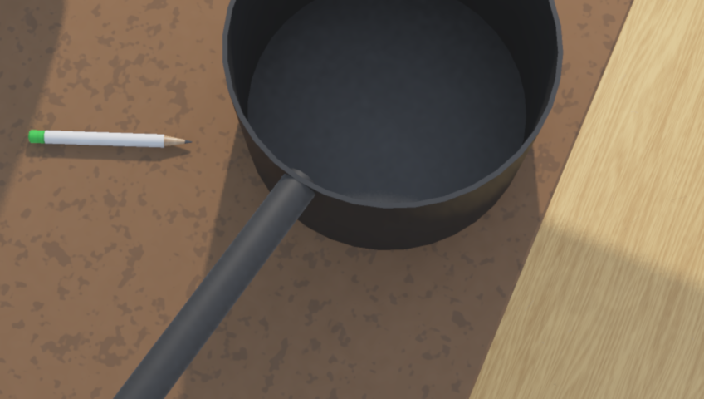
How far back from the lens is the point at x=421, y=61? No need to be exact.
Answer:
0.82 m.
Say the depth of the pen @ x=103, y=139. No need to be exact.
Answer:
0.80 m.
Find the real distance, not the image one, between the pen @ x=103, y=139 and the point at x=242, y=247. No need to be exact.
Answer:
0.19 m.
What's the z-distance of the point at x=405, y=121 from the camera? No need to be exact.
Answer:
0.81 m.
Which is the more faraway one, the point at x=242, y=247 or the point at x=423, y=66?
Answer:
The point at x=423, y=66.
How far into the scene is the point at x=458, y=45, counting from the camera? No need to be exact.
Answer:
0.83 m.
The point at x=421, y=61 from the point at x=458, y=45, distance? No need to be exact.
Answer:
0.03 m.
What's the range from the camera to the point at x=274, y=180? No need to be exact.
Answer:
0.74 m.
